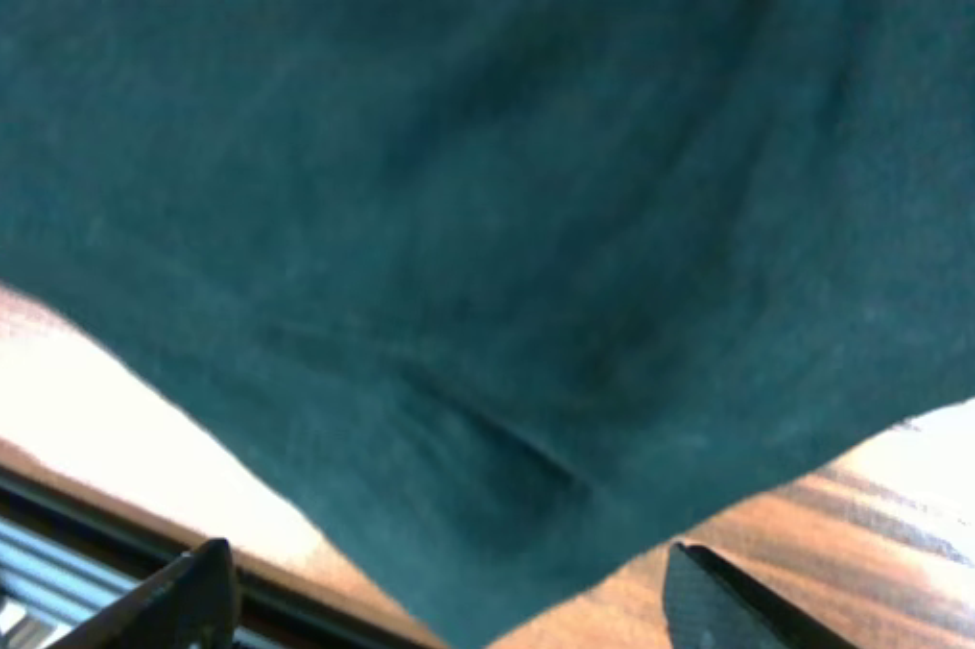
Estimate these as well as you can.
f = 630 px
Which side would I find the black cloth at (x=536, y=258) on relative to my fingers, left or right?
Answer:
right
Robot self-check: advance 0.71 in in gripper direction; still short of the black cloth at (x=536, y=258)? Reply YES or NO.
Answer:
YES.
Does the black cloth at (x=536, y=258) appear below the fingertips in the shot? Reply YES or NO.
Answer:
NO.
